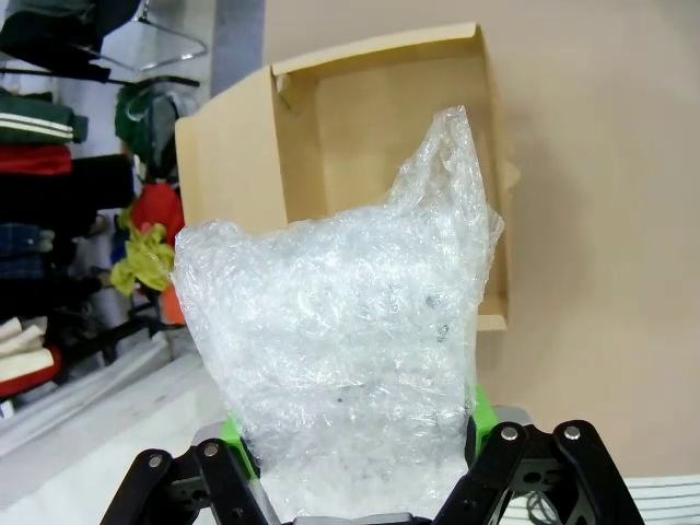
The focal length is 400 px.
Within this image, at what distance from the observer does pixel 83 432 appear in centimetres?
109.6

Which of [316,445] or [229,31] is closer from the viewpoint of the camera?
[316,445]

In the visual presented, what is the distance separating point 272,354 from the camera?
0.336ft

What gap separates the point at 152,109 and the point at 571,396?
156.9 cm

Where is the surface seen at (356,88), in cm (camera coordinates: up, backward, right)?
(18.5, -37.9, 0.2)

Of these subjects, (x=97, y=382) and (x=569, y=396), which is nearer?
(x=569, y=396)

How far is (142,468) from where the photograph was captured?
0.087 meters

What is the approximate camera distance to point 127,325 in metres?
1.610

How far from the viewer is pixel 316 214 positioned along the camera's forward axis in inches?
15.59

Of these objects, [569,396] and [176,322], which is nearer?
[569,396]

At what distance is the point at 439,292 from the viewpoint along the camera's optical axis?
0.313 feet

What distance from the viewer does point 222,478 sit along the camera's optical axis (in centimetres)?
8.5

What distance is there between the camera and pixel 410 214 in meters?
0.096

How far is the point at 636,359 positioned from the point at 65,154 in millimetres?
1353

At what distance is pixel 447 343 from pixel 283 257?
0.048m

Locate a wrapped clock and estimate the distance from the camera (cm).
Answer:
[339,328], 9.9 cm

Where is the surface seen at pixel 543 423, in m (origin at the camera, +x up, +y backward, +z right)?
(-0.175, -0.392, 0.213)
